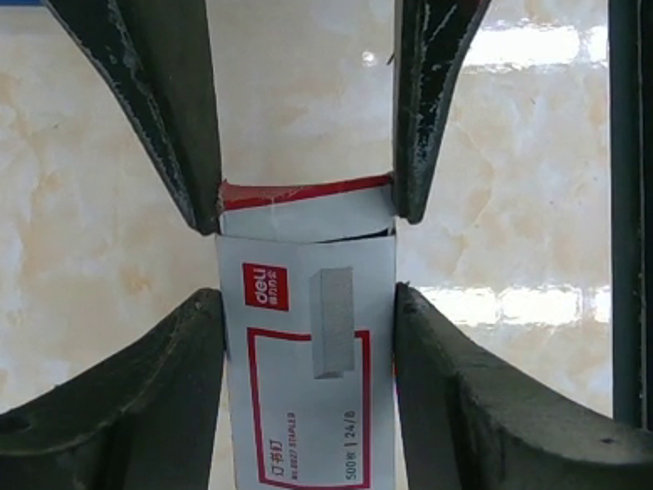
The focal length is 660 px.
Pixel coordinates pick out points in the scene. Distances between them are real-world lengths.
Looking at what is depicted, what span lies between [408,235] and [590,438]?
0.220 meters

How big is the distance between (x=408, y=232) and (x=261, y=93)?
0.295ft

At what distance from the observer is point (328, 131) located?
288 millimetres

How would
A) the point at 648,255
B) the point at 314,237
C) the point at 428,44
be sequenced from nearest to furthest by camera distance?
the point at 428,44 → the point at 314,237 → the point at 648,255

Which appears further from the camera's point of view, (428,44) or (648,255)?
(648,255)

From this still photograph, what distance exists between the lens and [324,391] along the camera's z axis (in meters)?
0.143

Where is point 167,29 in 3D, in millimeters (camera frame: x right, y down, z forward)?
(-26, -35, 105)

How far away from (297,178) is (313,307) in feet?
0.521

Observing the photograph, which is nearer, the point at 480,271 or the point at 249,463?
the point at 249,463

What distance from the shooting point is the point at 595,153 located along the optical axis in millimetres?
284

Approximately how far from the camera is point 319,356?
14.0cm

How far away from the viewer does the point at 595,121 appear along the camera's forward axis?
0.284 metres

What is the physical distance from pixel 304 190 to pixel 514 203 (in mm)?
174

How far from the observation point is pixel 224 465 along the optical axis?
0.952 ft

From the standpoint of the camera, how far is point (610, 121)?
284mm

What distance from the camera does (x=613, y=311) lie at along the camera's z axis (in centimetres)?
28.5

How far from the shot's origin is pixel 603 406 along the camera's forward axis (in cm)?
28.5

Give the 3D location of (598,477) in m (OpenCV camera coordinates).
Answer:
(0.018, 0.016, 0.046)

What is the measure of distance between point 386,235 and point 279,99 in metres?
0.170

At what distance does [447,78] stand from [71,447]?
0.242ft

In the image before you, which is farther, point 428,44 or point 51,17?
point 51,17

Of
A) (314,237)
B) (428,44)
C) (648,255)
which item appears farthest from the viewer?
(648,255)

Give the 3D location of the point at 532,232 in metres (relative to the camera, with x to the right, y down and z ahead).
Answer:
(0.089, -0.006, 0.285)
